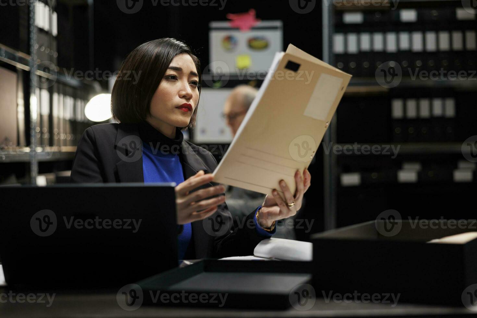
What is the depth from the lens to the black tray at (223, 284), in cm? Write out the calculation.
Edges: (137, 283), (306, 283)
True size parallel to the image plane ~ 29.1 cm
Size in the image = 306 - 137 = 169 px
Focal length ~ 910 px
Depth = focal length * true size / size in the image = 910 * 29.1 / 169 = 156.7 cm
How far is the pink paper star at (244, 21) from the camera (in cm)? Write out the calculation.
Edges: (229, 26), (259, 20)
True size parallel to the image plane ~ 22.9 cm
Size in the image = sqrt((259 - 229)**2 + (26 - 20)**2) = 31 px
Depth = focal length * true size / size in the image = 910 * 22.9 / 31 = 672.2 cm
